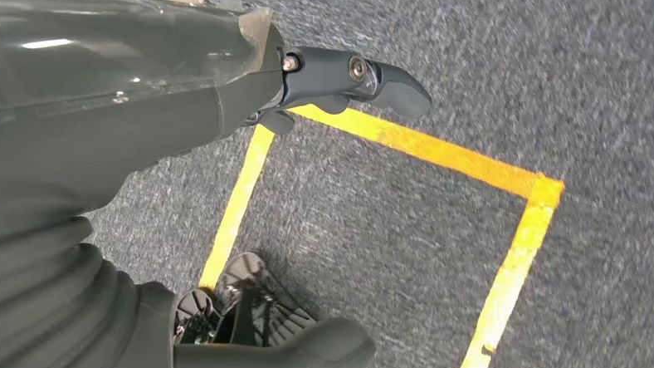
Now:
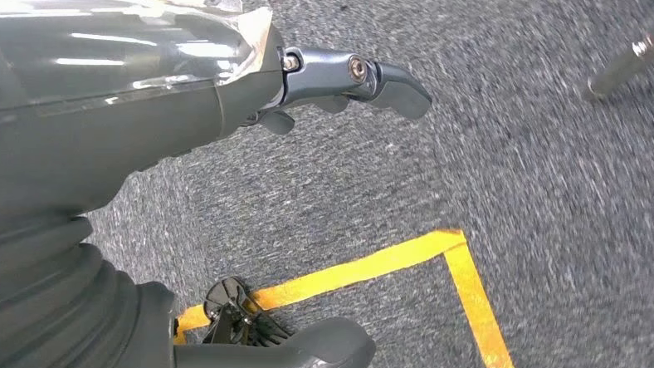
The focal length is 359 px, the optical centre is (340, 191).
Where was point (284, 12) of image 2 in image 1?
out of view
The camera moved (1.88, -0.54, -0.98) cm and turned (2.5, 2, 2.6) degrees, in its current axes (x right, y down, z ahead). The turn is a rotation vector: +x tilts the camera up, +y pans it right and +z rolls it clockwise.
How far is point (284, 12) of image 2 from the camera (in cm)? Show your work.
Same point in image 1: out of view, so can't triangulate
Depth ~ 52.2 cm
